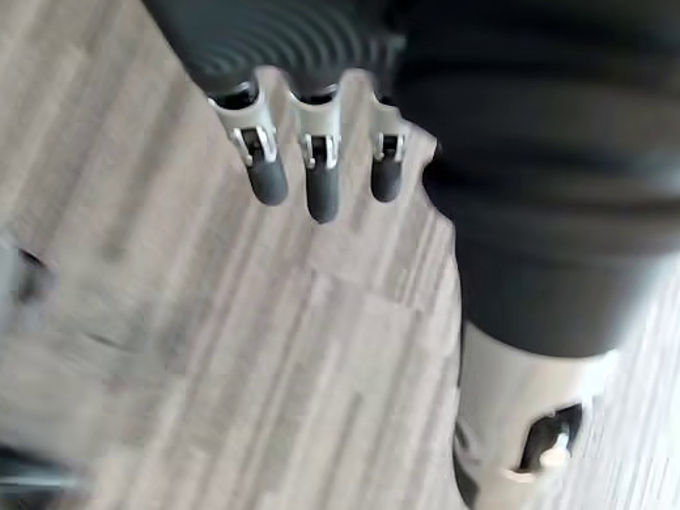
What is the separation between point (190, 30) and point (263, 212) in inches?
22.88

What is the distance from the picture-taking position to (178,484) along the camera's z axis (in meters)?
0.592

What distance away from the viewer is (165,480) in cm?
58.3

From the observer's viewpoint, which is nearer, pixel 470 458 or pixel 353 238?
pixel 470 458

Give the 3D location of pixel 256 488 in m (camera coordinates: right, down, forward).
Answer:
(-0.137, 0.388, 0.647)

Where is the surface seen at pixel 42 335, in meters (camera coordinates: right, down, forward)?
(-0.369, 0.101, 0.515)

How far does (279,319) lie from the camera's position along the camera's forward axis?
0.665 m

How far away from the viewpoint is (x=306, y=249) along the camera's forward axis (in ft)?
2.251

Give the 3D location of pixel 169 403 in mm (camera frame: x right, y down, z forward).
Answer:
(-249, 218, 588)

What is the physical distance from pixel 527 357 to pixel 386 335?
0.704m

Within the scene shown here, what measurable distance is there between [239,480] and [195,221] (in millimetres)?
418

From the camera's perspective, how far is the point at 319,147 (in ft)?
0.526

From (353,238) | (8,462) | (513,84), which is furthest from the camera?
(353,238)

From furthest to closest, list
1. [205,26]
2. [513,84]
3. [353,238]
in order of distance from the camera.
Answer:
[353,238], [205,26], [513,84]

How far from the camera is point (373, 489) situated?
2.457 ft

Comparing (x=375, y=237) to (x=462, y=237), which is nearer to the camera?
(x=462, y=237)

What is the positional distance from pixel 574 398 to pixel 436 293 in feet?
2.478

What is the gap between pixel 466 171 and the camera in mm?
63

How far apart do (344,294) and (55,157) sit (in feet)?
1.480

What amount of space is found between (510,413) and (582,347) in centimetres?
2.0

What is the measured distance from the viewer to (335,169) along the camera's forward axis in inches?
6.85

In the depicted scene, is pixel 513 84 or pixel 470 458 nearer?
pixel 513 84

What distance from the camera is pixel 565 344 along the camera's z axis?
6.4 centimetres
